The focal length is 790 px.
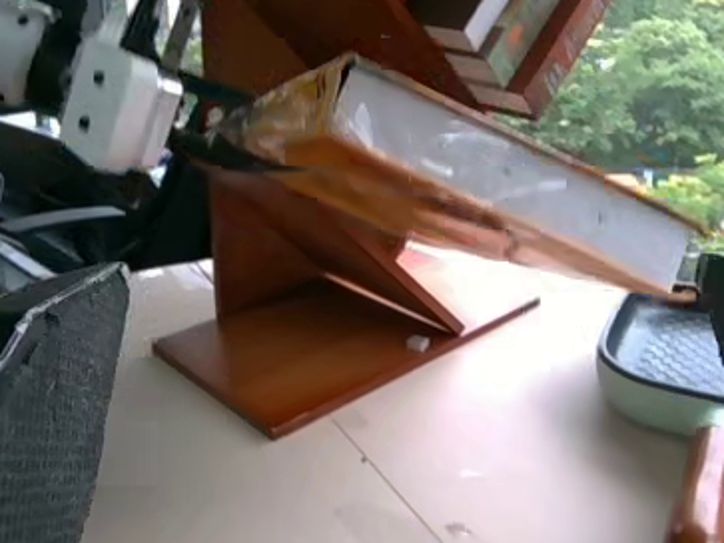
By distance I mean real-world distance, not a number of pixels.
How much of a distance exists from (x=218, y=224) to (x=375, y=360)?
16.1 centimetres

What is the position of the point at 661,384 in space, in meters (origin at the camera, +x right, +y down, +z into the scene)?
(0.171, 0.064, 0.462)

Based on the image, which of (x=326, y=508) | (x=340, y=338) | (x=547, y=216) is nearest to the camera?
(x=547, y=216)

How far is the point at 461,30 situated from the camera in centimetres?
45.9

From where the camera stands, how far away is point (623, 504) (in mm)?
422

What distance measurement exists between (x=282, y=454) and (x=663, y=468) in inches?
8.50

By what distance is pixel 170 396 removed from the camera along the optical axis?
0.544 m

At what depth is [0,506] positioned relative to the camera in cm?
6.8

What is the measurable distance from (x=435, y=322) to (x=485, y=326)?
3.8 cm

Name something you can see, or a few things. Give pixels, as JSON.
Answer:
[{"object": "book", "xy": [489, 178]}]

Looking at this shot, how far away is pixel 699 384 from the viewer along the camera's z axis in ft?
1.518

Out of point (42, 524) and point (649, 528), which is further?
point (649, 528)

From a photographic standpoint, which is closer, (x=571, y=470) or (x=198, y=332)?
(x=571, y=470)

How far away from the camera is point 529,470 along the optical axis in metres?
0.455

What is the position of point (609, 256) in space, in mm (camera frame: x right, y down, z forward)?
(110, -7, 354)

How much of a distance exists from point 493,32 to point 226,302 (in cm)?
29.5

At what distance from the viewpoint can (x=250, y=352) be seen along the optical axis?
22.73 inches

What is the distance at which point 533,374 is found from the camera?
55.1cm
